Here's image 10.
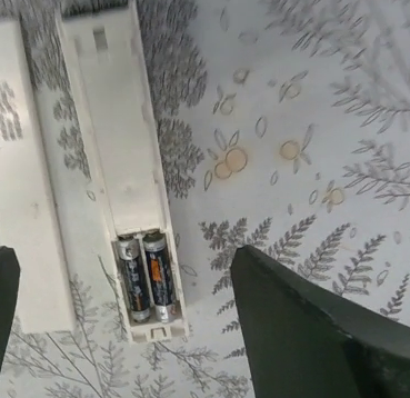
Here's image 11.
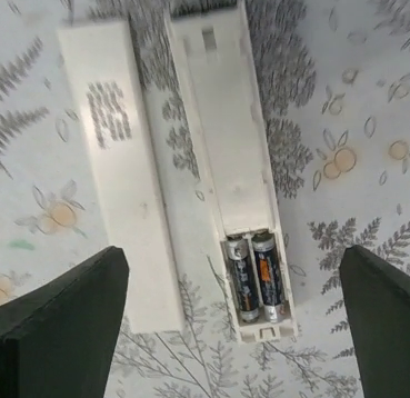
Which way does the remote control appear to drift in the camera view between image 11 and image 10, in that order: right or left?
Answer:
left
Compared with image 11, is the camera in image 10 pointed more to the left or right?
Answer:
right
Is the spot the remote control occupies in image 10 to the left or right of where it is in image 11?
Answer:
left
